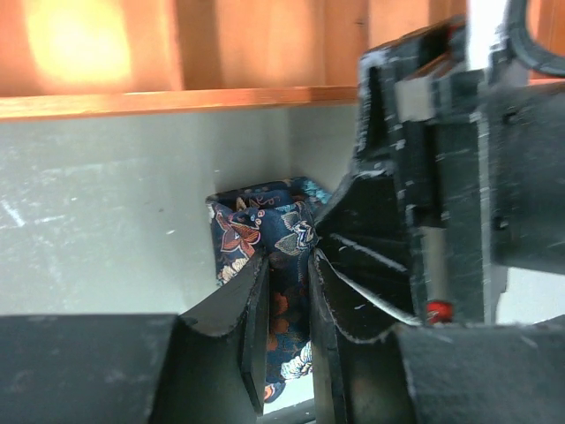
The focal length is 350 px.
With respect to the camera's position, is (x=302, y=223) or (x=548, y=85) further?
(x=302, y=223)

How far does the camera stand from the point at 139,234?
0.190 metres

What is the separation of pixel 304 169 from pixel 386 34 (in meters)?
0.093

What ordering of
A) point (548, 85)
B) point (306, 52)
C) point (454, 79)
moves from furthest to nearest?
1. point (306, 52)
2. point (548, 85)
3. point (454, 79)

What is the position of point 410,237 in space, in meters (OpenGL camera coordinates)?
(0.038, -0.008, -0.106)

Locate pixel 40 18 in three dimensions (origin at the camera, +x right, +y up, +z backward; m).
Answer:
(-0.112, 0.088, -0.154)

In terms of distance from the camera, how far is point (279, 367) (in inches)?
5.14

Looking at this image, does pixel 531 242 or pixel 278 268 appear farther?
pixel 278 268

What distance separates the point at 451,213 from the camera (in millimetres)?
90

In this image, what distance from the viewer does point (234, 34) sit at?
0.179m

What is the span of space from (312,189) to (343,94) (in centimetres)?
6.3

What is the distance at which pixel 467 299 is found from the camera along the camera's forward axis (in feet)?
0.328

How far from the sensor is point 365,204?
0.140 meters

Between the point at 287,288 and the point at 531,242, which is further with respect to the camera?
the point at 287,288

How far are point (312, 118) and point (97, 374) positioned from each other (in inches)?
7.44

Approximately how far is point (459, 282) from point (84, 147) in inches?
7.01

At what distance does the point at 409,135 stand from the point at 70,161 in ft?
0.535

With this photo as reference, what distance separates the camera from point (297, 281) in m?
0.128

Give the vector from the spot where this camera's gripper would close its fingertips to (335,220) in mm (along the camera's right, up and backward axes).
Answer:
(21, 16, -6)

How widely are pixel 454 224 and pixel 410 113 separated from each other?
1.30 inches

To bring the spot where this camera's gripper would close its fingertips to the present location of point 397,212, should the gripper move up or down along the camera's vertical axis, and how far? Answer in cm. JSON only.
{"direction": "up", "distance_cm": 1.9}

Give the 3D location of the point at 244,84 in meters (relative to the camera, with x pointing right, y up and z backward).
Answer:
(-0.023, 0.069, -0.186)

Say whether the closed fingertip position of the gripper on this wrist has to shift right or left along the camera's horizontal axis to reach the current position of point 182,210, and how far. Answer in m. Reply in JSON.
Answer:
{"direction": "left", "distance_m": 0.060}

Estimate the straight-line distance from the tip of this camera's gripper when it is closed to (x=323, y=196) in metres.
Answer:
0.066

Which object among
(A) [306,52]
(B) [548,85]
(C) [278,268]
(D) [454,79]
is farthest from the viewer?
(A) [306,52]

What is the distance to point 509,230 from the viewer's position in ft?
0.300

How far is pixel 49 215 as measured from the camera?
0.176 meters
